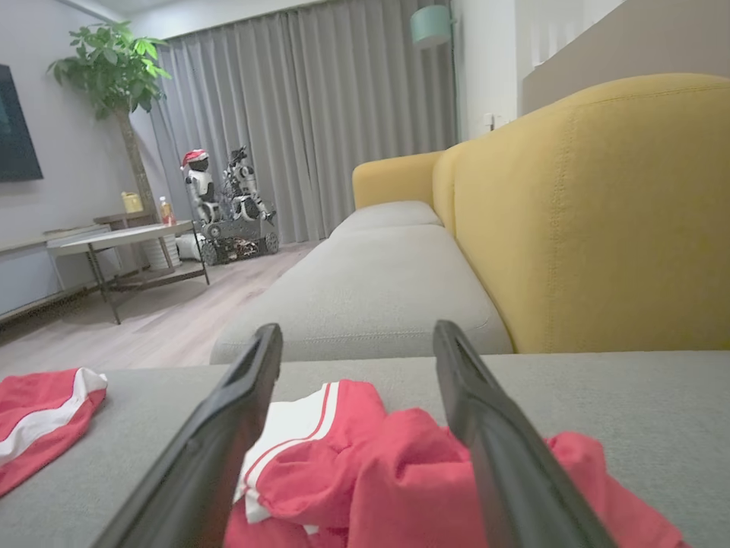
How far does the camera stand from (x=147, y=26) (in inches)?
143.07

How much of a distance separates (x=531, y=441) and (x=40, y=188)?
3.45 meters

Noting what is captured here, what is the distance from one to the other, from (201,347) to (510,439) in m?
1.65

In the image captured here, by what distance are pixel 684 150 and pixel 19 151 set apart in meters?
3.34

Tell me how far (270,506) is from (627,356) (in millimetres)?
423

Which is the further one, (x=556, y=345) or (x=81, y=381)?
(x=556, y=345)

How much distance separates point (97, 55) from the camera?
2886 mm

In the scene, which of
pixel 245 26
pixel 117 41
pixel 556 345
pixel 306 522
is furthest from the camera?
pixel 245 26

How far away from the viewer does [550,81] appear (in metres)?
1.35

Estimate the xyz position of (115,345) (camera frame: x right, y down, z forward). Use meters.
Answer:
(-1.162, 0.334, 1.676)

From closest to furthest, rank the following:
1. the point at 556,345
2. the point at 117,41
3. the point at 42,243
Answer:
the point at 556,345 < the point at 42,243 < the point at 117,41

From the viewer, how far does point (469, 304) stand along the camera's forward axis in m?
0.71

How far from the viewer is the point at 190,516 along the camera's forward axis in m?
0.06

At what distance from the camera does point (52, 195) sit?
263.2 centimetres

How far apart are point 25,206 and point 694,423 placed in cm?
336.9

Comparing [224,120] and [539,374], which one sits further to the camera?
[224,120]

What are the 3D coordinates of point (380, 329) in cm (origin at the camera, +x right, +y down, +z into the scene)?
(2.7, 9.8, 64.8)

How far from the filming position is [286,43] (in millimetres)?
3599

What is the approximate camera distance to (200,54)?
3703 mm

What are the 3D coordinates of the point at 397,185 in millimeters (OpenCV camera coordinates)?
(241, -661, 2899)

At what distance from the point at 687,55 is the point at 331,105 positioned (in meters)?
3.34

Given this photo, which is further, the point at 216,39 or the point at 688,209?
the point at 216,39

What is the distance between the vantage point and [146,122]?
370.2 cm
